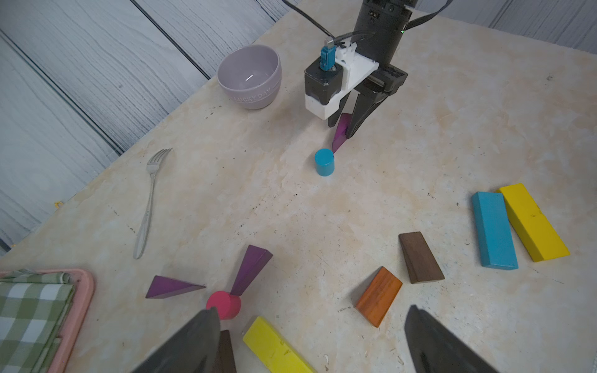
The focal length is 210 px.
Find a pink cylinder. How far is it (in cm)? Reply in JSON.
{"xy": [224, 303], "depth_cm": 23.7}
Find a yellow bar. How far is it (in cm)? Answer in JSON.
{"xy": [274, 348], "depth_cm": 22.7}
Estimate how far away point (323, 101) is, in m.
0.208
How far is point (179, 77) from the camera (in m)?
0.441
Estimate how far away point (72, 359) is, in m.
0.259
